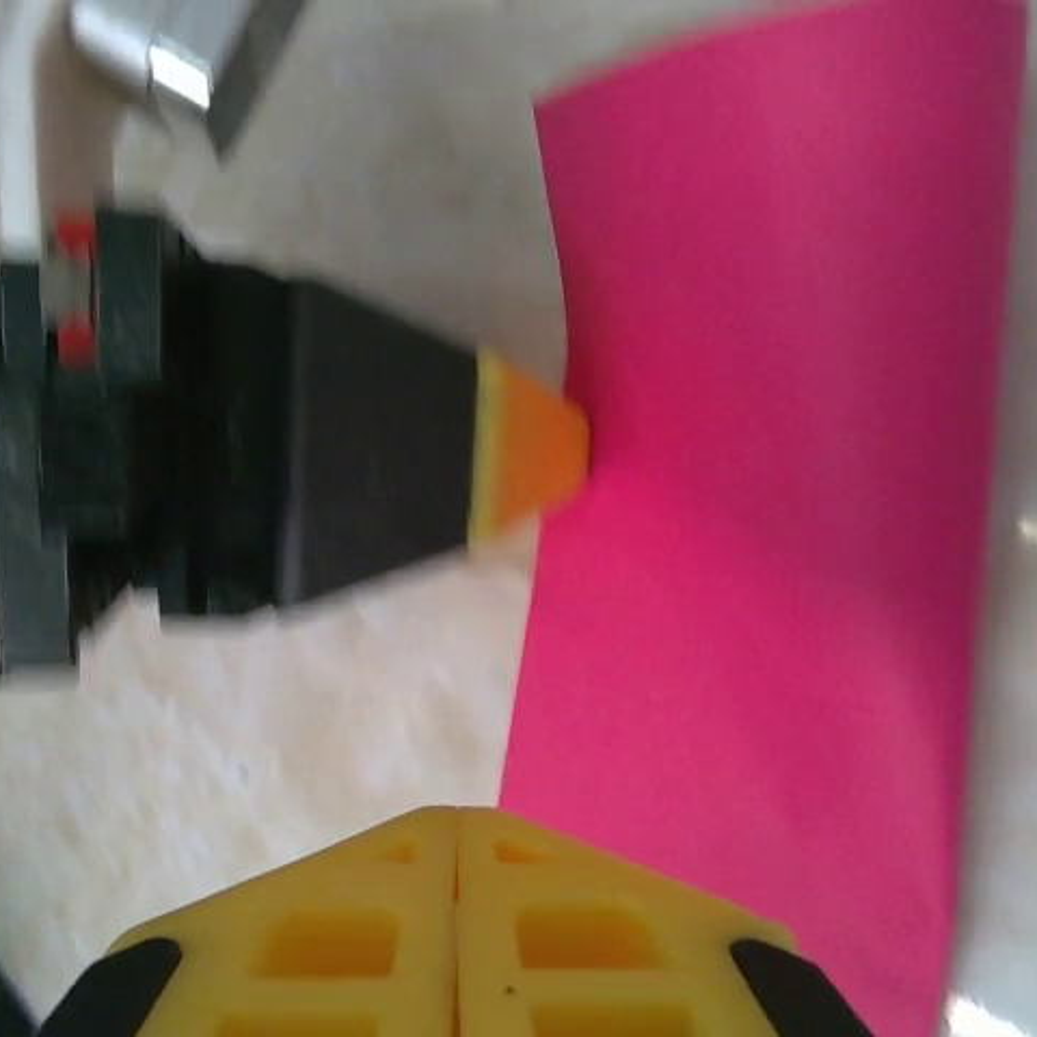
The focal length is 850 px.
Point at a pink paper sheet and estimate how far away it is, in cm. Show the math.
Position in the image: (780, 193)
Edges: (588, 489), (984, 521)
Apparent span = sqrt((984 - 588)^2 + (521 - 489)^2) = 397 px
True span: about 7.1 cm
Distance from the camera = focal length * true span / apparent span = 850 * 7.1 / 397 = 15.2 cm
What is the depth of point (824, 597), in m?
0.147
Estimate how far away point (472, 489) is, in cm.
14.4
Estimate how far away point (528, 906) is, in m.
0.069
